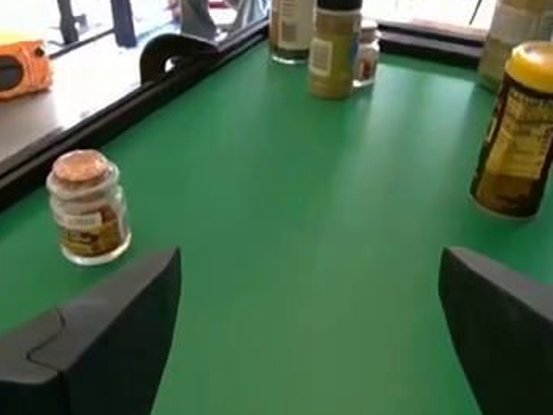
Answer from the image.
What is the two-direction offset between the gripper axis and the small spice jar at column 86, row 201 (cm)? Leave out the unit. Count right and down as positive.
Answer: (-10.8, 5.1)
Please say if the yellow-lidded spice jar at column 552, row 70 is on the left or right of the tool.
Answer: right
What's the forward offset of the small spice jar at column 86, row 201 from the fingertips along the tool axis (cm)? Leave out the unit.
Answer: 16.3
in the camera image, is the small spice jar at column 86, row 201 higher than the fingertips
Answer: yes
